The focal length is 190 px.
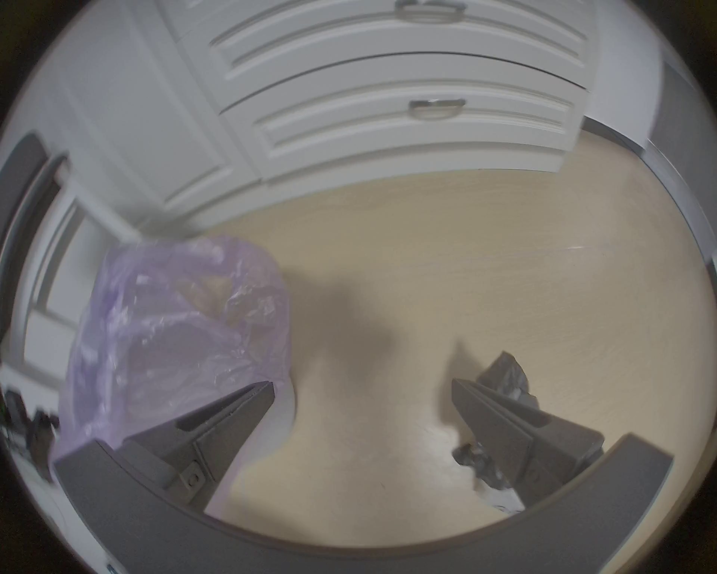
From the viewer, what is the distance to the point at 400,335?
10.46 inches

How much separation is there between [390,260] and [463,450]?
0.969 ft

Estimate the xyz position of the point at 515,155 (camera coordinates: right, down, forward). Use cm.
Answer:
(37.9, -31.7, 32.3)

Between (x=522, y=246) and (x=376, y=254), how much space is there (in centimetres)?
27.2

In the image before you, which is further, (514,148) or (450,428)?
(514,148)

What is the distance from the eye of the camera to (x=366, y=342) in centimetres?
27.2

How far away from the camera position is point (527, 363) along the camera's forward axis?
0.204 meters

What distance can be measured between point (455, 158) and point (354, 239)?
30.8 centimetres

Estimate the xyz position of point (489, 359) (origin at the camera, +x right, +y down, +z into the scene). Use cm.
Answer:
(18.0, 9.7, 22.2)

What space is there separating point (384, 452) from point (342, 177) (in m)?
0.523

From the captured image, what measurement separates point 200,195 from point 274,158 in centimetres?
24.5

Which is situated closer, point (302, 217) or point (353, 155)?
point (353, 155)

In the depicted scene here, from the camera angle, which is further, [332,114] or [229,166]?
[229,166]

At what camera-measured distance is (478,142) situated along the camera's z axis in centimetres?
31.5

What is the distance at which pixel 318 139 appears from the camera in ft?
1.049

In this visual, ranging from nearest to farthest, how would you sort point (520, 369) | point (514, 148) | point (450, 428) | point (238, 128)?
1. point (520, 369)
2. point (450, 428)
3. point (238, 128)
4. point (514, 148)

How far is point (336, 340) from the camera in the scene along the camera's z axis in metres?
0.282

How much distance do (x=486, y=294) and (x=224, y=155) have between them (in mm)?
570

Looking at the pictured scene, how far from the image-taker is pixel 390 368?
249 mm

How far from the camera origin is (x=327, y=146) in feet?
1.101

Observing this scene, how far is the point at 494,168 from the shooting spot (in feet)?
1.225

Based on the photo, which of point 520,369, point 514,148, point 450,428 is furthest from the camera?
point 514,148

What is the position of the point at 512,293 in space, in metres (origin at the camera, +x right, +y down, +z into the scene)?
(0.242, 0.008, 0.251)
